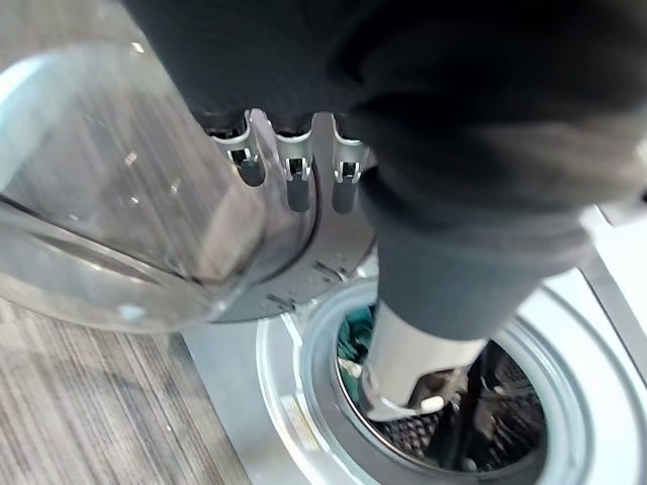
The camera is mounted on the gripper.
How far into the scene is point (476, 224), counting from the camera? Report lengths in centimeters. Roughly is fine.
7 cm
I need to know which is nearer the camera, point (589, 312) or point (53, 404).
point (589, 312)
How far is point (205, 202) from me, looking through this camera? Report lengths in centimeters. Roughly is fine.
22 cm
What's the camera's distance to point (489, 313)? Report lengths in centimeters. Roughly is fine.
9 cm
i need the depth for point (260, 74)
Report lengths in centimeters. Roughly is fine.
7 cm
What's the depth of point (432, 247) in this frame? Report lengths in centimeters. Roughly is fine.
7 cm
